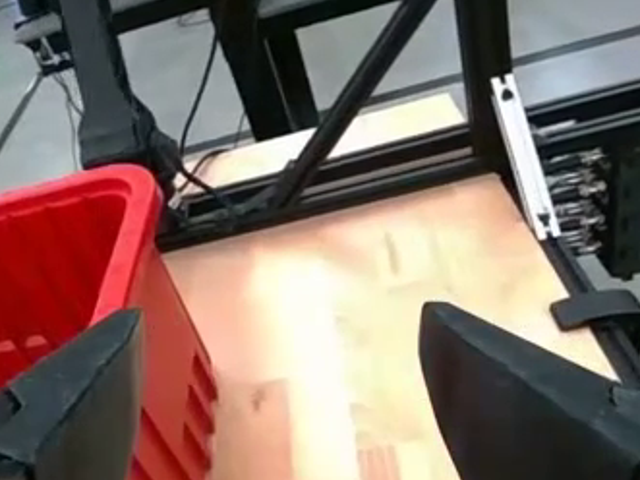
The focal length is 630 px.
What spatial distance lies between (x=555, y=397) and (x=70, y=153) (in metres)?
3.20

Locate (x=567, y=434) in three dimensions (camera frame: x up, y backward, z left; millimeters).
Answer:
(-21, -73, -26)

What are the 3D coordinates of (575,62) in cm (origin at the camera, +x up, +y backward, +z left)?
(73.8, -275.3, -104.2)

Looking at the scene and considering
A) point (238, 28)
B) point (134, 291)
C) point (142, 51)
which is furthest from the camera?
point (142, 51)

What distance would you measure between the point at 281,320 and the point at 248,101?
2.283 ft

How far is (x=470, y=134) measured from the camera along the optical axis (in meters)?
0.67

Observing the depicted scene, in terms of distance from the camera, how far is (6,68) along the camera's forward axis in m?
4.21

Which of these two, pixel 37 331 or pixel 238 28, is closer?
pixel 37 331

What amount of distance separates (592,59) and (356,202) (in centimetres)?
243.2

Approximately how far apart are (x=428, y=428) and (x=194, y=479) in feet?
0.56

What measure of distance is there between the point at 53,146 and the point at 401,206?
285.7 cm

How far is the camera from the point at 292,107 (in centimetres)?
128.9

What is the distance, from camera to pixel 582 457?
7.1 cm

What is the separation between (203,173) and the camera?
0.79 meters

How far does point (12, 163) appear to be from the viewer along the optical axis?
306.1 cm

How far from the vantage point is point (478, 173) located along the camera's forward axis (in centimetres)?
67.9

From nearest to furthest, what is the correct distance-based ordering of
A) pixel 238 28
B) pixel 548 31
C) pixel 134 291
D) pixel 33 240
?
pixel 134 291 → pixel 33 240 → pixel 238 28 → pixel 548 31

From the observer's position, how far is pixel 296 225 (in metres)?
0.68

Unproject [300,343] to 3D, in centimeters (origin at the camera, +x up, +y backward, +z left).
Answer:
(-9.0, -55.6, 1.9)

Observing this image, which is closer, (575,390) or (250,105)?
(575,390)

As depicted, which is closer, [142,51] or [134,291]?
[134,291]

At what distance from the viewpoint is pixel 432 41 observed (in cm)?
300.4

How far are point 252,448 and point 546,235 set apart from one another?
0.32 m
